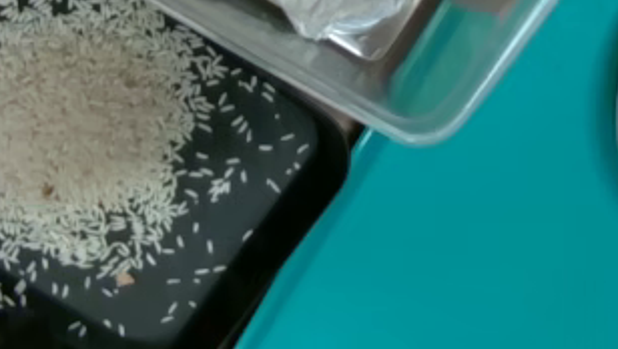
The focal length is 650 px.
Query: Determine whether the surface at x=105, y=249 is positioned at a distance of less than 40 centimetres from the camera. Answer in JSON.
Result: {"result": true}
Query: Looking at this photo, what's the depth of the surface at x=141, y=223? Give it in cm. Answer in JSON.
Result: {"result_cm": 32.9}
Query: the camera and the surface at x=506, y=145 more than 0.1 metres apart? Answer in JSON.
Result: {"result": true}
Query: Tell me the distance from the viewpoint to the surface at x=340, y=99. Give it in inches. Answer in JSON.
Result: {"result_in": 8.8}
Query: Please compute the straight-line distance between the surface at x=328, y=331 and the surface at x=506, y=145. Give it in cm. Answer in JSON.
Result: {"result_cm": 13.7}
